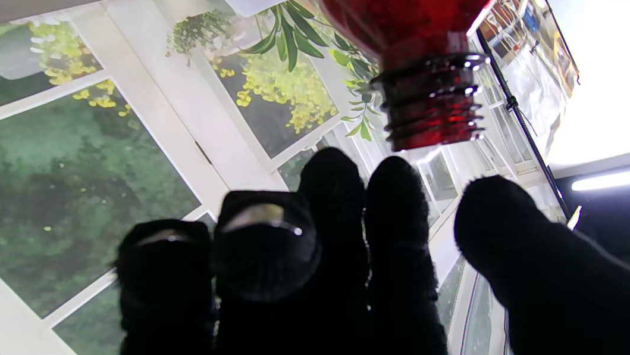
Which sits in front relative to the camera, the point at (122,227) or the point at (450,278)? The point at (122,227) is nearer the lens.
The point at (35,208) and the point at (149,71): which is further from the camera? I think the point at (149,71).
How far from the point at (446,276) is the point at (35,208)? About 84.0cm, straight-line.
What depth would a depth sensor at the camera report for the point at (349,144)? Roughly 67.1cm.
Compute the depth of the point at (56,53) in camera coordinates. It's 37.5cm away.
